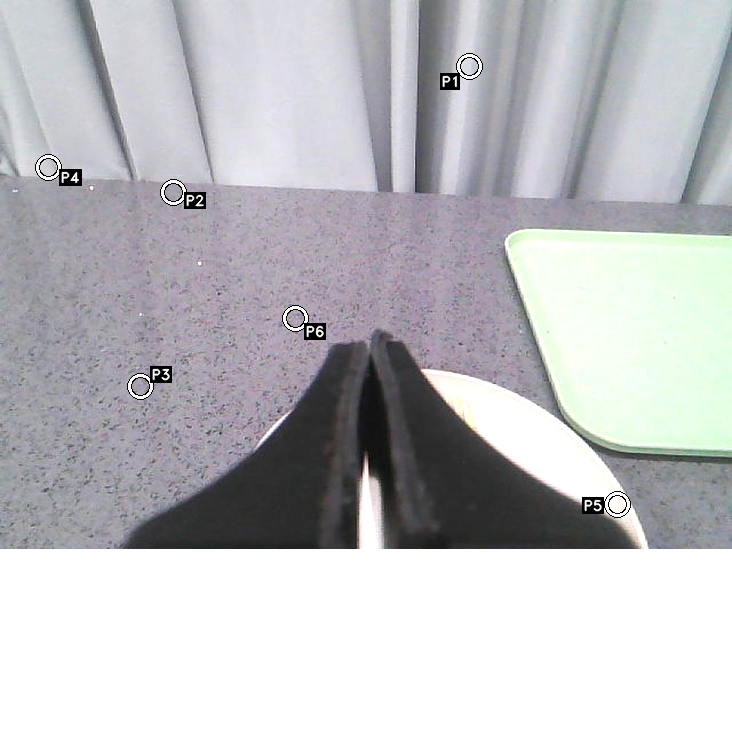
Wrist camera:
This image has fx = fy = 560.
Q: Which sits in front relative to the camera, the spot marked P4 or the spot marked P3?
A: the spot marked P3
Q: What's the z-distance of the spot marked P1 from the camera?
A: 588 mm
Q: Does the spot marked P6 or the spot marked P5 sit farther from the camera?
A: the spot marked P6
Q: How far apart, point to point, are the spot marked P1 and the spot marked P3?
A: 437 mm
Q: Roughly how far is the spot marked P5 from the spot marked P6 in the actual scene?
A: 255 mm
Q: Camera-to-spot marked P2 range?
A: 642 mm
